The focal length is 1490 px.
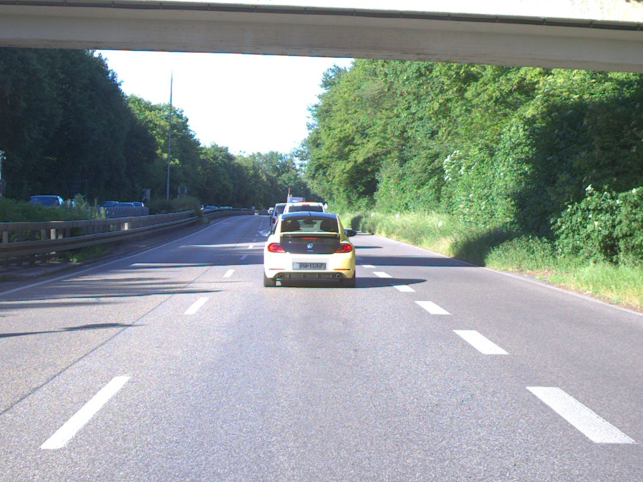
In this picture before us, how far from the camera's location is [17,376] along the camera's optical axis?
533 inches

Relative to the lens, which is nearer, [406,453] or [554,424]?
[406,453]

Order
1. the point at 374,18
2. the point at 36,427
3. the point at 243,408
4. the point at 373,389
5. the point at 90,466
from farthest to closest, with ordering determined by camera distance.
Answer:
the point at 374,18
the point at 373,389
the point at 243,408
the point at 36,427
the point at 90,466

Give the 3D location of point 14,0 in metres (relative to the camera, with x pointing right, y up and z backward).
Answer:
(-6.44, 5.01, -31.14)

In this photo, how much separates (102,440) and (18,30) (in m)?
24.0

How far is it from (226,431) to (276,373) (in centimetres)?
362

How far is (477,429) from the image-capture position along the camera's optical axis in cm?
1060

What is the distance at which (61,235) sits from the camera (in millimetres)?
40201

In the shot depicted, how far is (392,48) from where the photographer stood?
32753 mm

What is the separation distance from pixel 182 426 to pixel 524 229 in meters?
32.7

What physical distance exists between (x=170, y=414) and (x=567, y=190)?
29698 mm

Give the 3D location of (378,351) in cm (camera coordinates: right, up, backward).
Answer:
(62, -120, -1624)

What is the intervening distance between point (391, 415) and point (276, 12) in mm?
20985

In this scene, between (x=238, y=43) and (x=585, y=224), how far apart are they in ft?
35.7

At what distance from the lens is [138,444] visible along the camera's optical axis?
32.1ft

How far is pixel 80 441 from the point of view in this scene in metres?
9.93

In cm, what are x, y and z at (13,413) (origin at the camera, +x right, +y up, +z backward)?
(-232, -129, -1120)

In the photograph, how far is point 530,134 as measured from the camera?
50.3 metres

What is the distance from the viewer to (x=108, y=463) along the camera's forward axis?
9.17 m

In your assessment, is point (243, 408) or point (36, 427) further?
point (243, 408)

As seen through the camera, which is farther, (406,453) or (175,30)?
(175,30)

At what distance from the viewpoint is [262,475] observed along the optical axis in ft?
28.5

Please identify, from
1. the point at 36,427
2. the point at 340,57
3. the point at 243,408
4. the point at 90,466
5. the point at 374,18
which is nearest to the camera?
the point at 90,466
